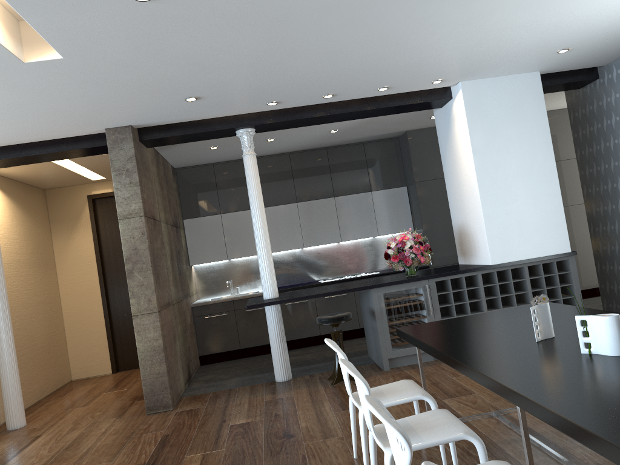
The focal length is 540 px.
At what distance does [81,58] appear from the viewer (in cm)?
380

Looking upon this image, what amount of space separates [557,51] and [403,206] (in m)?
3.61

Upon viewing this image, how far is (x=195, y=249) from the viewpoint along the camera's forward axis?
8270 millimetres

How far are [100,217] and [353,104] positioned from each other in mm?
4659

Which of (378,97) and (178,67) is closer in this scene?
(178,67)

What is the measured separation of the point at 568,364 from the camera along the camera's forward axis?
2334mm

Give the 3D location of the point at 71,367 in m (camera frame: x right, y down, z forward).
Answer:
(-3.67, 2.07, 8.27)

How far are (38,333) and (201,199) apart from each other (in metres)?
2.95

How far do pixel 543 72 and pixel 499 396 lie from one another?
12.5 feet

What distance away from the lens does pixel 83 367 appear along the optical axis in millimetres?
8282

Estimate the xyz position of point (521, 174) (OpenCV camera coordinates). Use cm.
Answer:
(235, -65, 597)

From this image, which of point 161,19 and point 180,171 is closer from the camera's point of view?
point 161,19

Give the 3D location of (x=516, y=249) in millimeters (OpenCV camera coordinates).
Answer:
(2280, 190, 5921)

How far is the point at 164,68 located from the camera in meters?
4.24

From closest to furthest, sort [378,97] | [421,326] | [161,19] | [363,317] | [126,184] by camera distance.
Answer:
[161,19] < [421,326] < [126,184] < [378,97] < [363,317]

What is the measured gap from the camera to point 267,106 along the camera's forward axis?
18.9 ft

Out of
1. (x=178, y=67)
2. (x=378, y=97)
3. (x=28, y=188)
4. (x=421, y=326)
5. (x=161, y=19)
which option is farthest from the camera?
(x=28, y=188)

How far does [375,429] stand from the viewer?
2758mm

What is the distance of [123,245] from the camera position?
557cm

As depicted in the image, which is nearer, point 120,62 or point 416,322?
point 120,62

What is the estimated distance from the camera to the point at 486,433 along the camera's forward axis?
361 centimetres

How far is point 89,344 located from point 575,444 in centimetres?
714

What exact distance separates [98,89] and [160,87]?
0.50 meters
